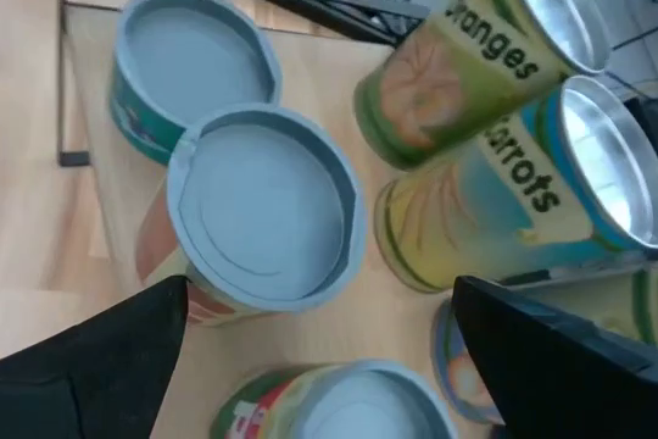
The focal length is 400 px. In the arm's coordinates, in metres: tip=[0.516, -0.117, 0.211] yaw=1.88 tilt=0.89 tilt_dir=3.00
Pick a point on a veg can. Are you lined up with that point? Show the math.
Veg can: at (494, 50)
Going straight down, the gripper lands at: (320, 290)
Error right in the image ≈ 0.071 m
Error up in the image ≈ 0.102 m
Image right, in the arm's axes = (cos(yaw), sin(yaw)) = (cos(1.88), sin(1.88)) = (-0.304, 0.953)
Image up, in the arm's axes = (-sin(yaw), cos(yaw)) = (-0.953, -0.304)
Move = error right × image right + error up × image up = 0.071 × (-0.304, 0.953) + 0.102 × (-0.953, -0.304) = (-0.119, 0.037) m
New position = tip + move = (0.516, -0.117) + (-0.119, 0.037) = (0.397, -0.080) m
Distance to move = √((-0.119)² + 0.037²) = 0.125 m
Lined up (within 0.02 m)? 0.125 ≥ 0.02, so no
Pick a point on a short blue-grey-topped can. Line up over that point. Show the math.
Short blue-grey-topped can: at (196, 65)
Going straight down, the gripper lands at: (320, 290)
Error right in the image ≈ -0.037 m
Error up in the image ≈ 0.087 m
Image right, in the arm's axes = (cos(yaw), sin(yaw)) = (cos(1.88), sin(1.88)) = (-0.304, 0.953)
Image up, in the arm's axes = (-sin(yaw), cos(yaw)) = (-0.953, -0.304)
Move = error right × image right + error up × image up = -0.037 × (-0.304, 0.953) + 0.087 × (-0.953, -0.304) = (-0.072, -0.062) m
New position = tip + move = (0.516, -0.117) + (-0.072, -0.062) = (0.444, -0.179) m
Distance to move = √((-0.072)² + (-0.062)²) = 0.095 m
Lined up to begin with (within 0.02 m)? 0.095 ≥ 0.02, so no
